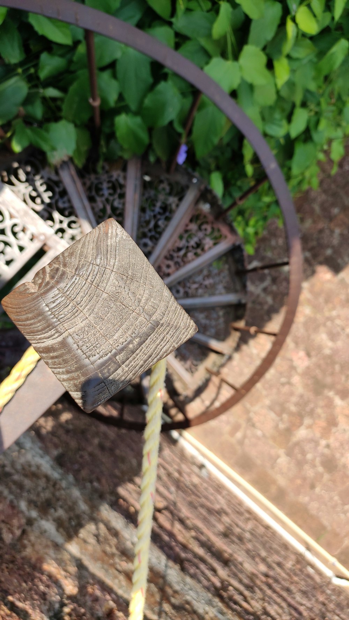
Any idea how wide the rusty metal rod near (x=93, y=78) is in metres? 0.02 meters
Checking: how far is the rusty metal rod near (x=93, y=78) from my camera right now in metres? 1.42 meters
